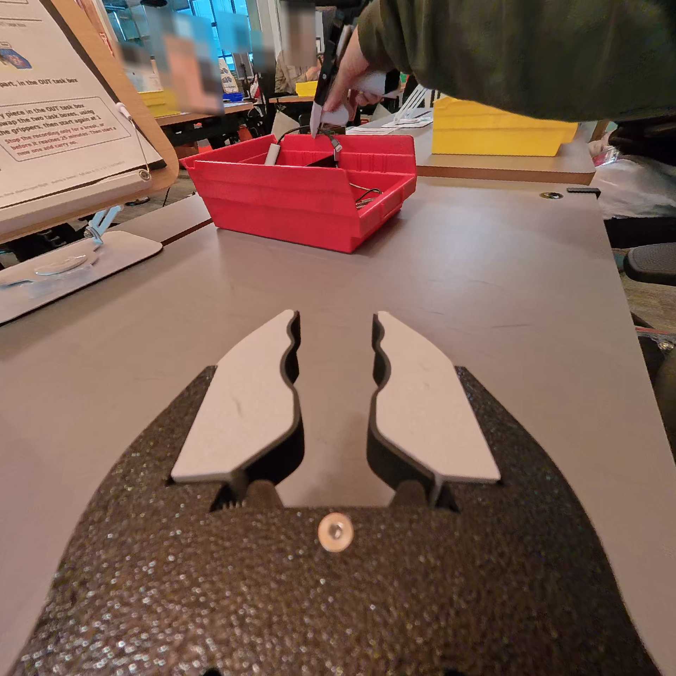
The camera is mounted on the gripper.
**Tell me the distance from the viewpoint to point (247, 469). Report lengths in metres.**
Roughly 0.063 meters from the viewpoint.

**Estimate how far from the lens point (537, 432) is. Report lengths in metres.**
Around 0.183 meters.

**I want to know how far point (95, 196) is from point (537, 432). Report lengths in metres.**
I get 0.467 meters.

